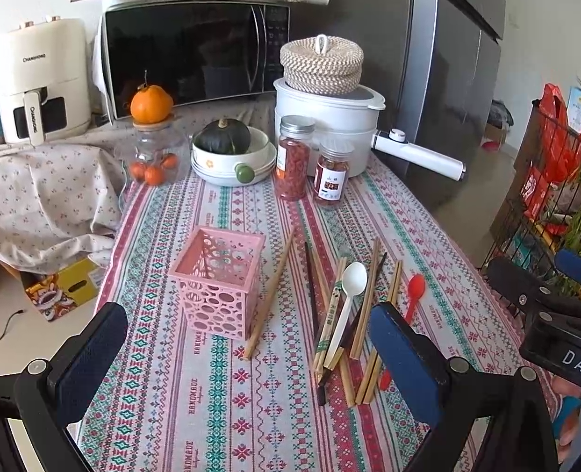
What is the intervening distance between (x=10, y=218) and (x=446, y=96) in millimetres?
1142

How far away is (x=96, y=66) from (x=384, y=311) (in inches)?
26.02

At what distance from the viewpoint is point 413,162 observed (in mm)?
542

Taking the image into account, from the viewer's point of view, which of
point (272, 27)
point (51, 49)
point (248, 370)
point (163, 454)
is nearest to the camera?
point (163, 454)

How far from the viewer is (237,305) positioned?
0.850 feet

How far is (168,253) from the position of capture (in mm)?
387

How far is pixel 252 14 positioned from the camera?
1.681 feet

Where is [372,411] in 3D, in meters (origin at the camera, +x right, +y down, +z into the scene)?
(0.091, 0.180, 0.250)

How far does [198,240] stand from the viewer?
295 mm

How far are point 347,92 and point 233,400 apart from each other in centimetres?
52.0

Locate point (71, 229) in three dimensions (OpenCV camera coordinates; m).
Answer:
(-0.508, -0.009, 0.528)

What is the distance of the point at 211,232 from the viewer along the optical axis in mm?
295

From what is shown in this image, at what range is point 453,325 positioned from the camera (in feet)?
1.099

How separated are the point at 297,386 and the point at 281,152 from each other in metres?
0.358

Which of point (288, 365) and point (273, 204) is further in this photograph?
point (273, 204)

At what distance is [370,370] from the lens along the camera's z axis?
0.918 feet

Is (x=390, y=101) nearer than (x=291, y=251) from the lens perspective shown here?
No

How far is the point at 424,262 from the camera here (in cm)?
43.1

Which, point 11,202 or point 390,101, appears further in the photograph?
point 390,101

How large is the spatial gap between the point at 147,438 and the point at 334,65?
1.861 ft

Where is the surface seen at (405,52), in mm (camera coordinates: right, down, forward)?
(299, -436, 557)

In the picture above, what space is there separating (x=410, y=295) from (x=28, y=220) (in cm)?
74.5

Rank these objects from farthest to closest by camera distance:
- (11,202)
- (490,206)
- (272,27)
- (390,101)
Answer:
(490,206)
(390,101)
(272,27)
(11,202)
